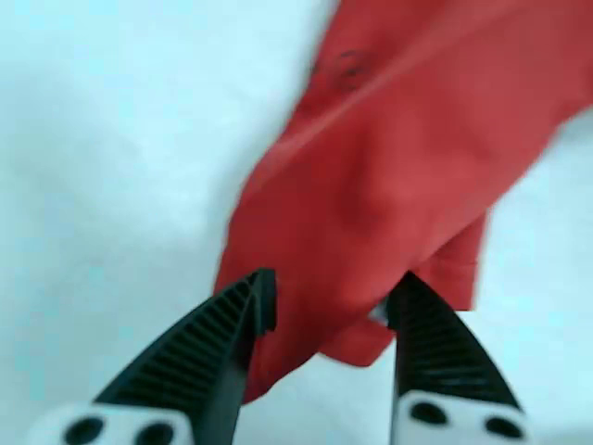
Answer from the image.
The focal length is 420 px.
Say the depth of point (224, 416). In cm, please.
Roughly 9.0 cm.

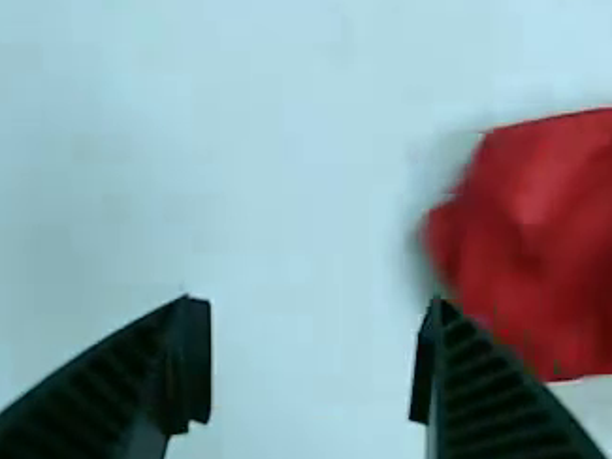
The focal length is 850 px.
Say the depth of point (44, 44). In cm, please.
Roughly 37.0 cm.

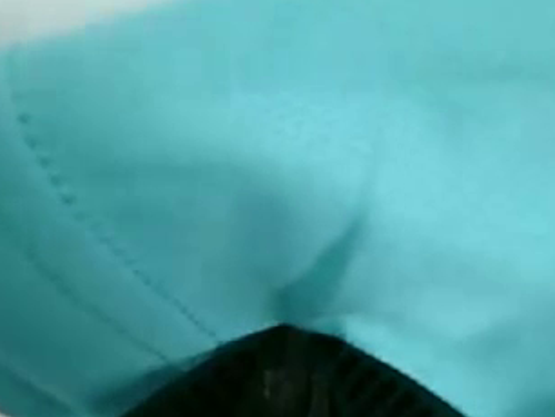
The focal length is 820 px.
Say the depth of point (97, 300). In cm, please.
Roughly 12.8 cm.

